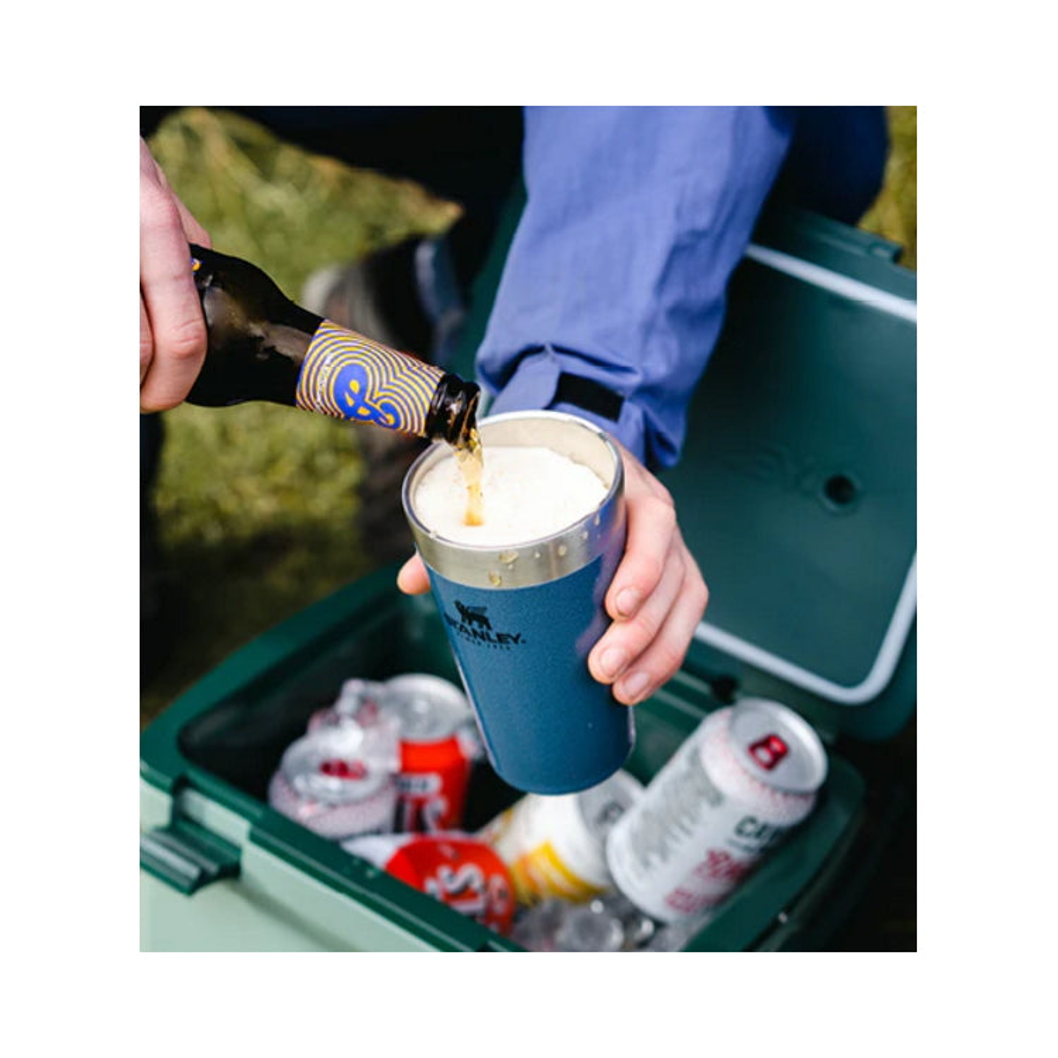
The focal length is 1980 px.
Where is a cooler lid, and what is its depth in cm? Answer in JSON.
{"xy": [806, 467], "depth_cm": 108.7}
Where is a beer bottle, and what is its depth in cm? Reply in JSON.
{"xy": [315, 360], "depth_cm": 82.2}
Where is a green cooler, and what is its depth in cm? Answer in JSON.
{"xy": [761, 631], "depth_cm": 113.7}
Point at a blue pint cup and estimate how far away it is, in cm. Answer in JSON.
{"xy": [533, 615], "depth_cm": 81.0}
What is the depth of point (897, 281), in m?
1.036
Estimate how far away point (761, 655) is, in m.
1.138
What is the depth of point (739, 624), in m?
1.142
